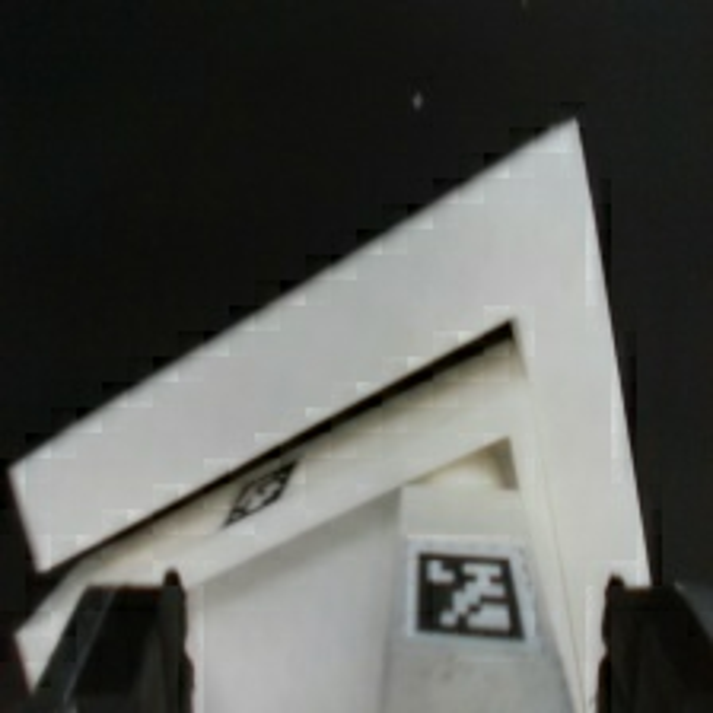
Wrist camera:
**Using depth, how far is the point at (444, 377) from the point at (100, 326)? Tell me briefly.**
12.0 cm

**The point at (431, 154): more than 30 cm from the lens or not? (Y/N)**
N

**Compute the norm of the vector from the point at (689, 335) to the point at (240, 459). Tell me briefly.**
About 13.2 cm, straight-line.

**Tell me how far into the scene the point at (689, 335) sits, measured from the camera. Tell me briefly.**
It's roughly 14.7 cm from the lens.

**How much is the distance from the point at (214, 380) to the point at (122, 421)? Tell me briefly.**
3.0 cm

